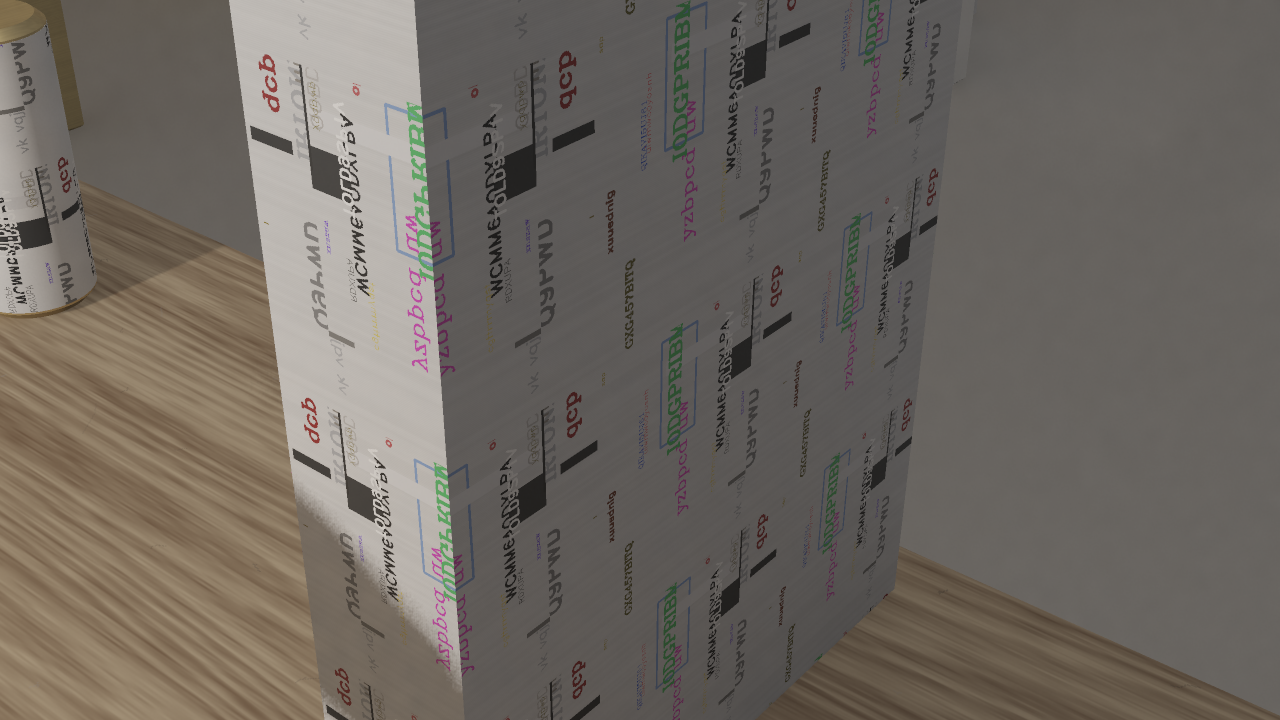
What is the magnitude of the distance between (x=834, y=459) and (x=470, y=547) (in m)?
0.16

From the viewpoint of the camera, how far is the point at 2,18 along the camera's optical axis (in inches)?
25.79

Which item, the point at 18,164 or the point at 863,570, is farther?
the point at 18,164

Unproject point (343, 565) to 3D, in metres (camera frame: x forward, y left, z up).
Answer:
(0.370, 0.070, -0.049)

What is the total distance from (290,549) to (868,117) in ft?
0.90

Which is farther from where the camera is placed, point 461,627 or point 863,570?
point 863,570

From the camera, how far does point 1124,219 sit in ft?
7.59

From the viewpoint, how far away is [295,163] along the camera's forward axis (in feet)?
1.04

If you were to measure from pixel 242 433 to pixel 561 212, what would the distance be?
0.34m

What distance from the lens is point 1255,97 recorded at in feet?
8.98

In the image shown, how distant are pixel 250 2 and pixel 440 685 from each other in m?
0.16

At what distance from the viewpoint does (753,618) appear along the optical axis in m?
0.47

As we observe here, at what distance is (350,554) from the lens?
0.37m

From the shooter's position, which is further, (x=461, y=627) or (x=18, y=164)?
(x=18, y=164)

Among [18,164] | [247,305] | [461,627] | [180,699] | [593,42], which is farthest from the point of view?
[247,305]

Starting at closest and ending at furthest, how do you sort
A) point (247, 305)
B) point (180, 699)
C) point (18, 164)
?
point (180, 699), point (18, 164), point (247, 305)

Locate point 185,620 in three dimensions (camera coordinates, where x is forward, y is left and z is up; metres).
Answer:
(0.531, 0.155, -0.089)

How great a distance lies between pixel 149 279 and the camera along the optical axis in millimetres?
741

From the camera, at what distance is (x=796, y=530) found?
46.9 centimetres

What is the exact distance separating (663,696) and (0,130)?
40.2cm

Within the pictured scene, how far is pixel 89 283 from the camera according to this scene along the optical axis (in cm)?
71.9

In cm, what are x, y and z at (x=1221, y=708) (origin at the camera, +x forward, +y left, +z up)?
(49.8, -18.6, -11.1)

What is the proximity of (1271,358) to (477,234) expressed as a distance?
1860mm
